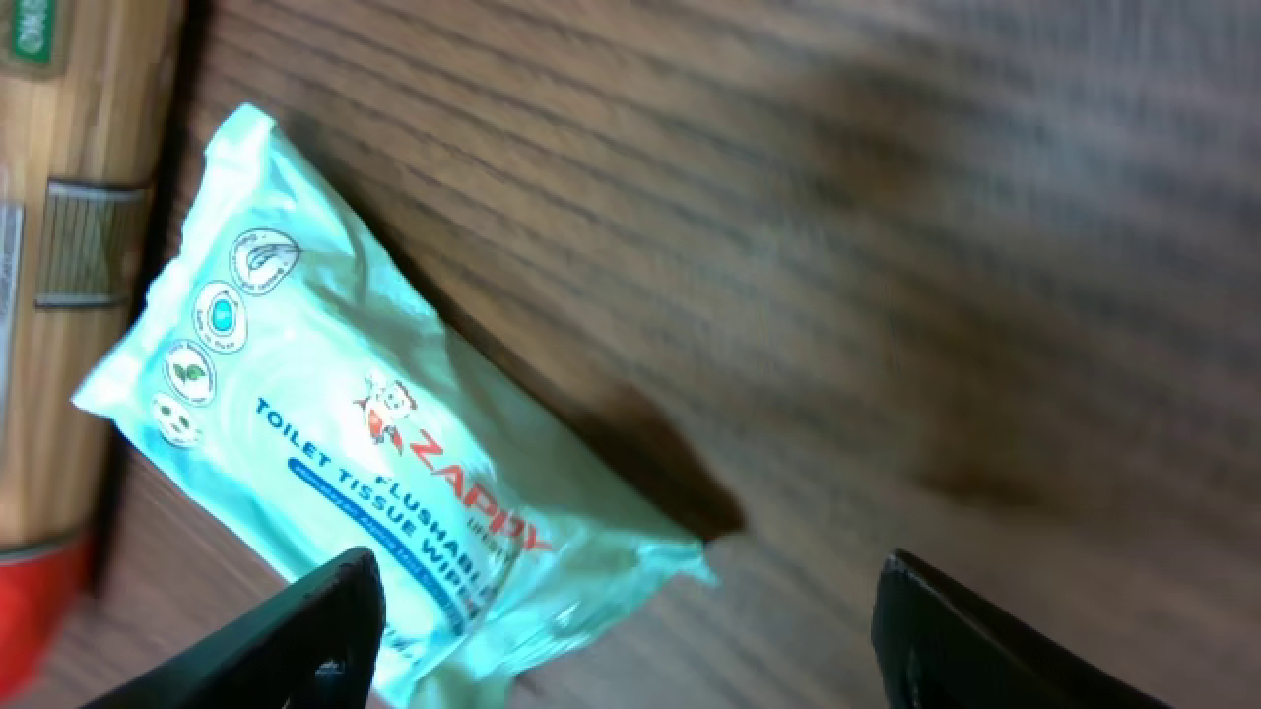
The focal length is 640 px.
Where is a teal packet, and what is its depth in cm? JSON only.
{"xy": [322, 414], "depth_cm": 12.0}
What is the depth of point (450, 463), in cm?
11.3
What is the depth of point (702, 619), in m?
0.13
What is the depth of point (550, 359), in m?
0.13
